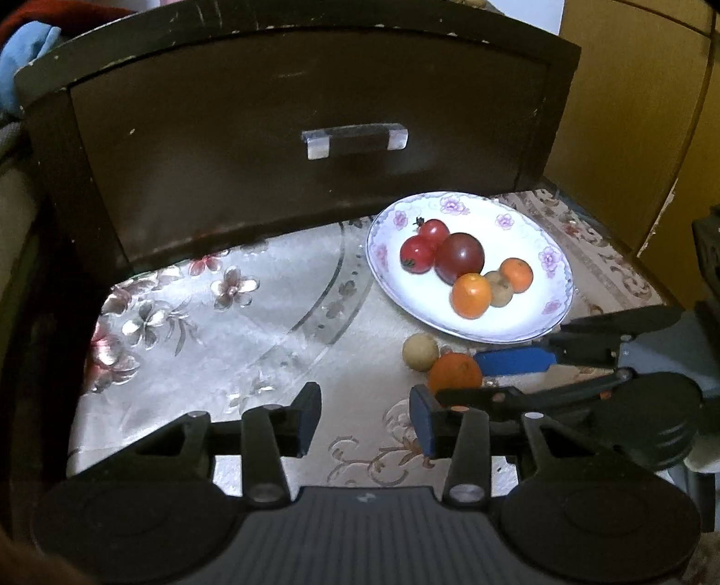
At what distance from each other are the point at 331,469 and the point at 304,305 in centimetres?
12.9

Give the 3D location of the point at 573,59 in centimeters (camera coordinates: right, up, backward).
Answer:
(24.4, 27.6, -27.0)

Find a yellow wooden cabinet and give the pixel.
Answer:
(638, 108)

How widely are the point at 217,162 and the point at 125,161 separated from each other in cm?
7.9

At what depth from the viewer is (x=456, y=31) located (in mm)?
227

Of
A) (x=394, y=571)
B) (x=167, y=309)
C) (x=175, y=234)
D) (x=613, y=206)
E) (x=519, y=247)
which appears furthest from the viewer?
(x=613, y=206)

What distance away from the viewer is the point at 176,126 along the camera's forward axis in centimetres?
21.3

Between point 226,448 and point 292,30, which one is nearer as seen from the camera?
point 226,448

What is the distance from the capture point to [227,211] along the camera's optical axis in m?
0.284

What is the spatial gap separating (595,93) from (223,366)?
37.11 inches

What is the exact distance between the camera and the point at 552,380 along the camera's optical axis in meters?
0.228

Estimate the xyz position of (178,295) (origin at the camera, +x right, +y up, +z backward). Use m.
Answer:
(-0.154, -0.001, -0.264)

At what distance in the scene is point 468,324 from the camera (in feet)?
0.830

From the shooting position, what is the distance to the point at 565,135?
730mm

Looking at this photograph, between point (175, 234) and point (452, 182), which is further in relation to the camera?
point (452, 182)

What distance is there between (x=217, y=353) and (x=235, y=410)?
0.161 feet

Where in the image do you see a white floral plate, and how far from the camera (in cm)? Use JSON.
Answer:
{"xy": [399, 272], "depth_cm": 28.2}

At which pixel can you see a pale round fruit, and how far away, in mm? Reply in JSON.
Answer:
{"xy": [420, 352], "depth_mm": 221}

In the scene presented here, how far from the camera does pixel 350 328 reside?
0.842 feet

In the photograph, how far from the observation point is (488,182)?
1.234 ft
